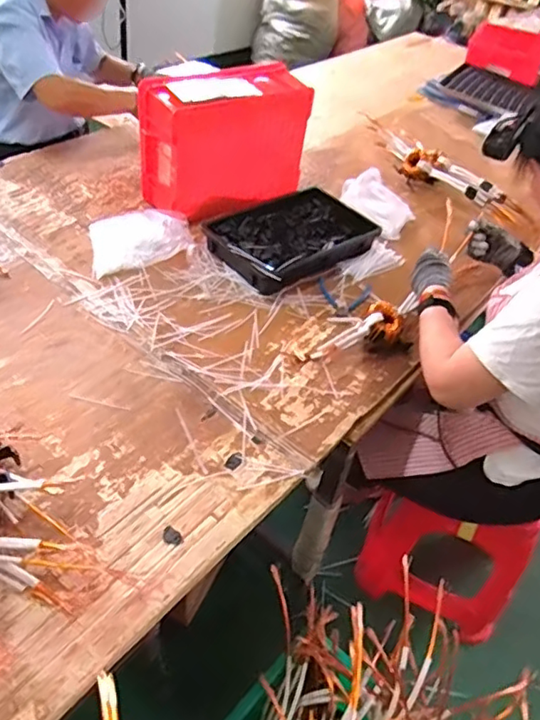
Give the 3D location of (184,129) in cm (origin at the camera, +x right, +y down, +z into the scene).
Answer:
(-18.5, -49.5, 122.4)

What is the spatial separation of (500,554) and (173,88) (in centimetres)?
125.8

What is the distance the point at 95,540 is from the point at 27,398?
0.294m

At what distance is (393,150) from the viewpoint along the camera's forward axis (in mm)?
1672

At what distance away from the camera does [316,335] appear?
1.154 meters

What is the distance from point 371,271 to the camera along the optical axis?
1.337 meters

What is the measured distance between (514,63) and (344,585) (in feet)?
6.783

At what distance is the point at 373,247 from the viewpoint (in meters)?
1.363

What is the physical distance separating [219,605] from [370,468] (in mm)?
577

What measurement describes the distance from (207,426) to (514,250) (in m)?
0.756

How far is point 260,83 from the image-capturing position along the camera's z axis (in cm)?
130.7

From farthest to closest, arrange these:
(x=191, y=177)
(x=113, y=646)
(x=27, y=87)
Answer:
(x=27, y=87), (x=191, y=177), (x=113, y=646)

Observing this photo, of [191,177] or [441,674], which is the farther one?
[191,177]

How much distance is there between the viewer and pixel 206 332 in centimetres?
113.2

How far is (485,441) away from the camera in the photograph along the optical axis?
1103 mm

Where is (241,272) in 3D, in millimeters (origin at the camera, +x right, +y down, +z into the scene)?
(-62, -187, 1221)

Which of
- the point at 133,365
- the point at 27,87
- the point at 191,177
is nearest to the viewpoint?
the point at 133,365

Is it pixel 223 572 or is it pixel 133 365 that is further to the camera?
pixel 223 572

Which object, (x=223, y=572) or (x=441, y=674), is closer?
(x=441, y=674)

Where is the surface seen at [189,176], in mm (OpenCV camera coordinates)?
(-183, -419, 1301)

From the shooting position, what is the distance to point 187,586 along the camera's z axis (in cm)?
77.0

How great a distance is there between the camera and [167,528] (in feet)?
2.700

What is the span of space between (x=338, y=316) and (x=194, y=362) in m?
0.331
